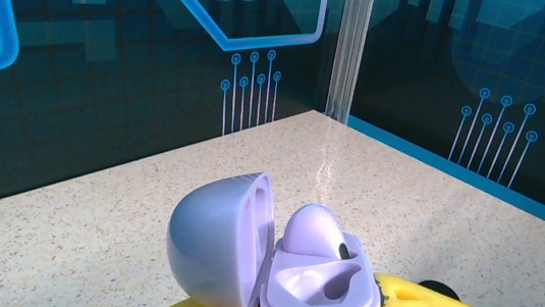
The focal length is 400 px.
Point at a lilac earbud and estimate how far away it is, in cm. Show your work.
Position in the image: (313, 232)
Endpoints: (286, 226), (342, 233)
Size in pixels = sqrt((342 - 286)**2 + (233 - 226)**2) = 56 px
Physical size ~ 1.2 cm
Distance = focal length * physical size / size in pixels = 400 * 1.2 / 56 = 8.6 cm
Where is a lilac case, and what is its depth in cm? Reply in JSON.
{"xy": [311, 285], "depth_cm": 6.9}
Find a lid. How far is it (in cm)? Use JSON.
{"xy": [220, 234], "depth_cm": 5.8}
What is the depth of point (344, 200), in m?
0.539
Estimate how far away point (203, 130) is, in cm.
61.6
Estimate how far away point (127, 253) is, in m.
0.394
